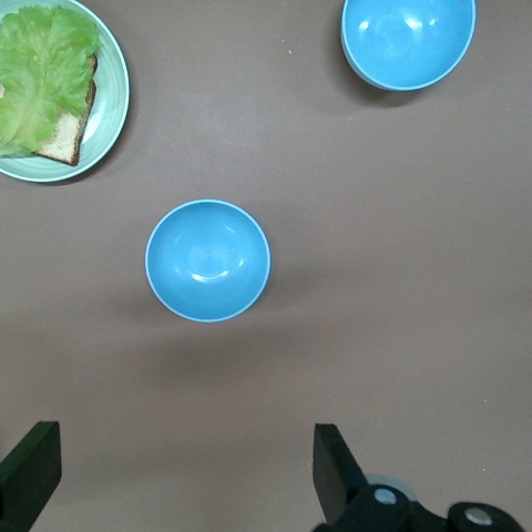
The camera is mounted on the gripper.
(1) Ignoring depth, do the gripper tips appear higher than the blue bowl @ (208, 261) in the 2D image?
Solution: no
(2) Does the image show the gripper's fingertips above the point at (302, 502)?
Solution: yes
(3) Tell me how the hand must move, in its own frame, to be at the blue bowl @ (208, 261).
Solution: right by 0.001m / up by 0.044m / forward by 0.340m
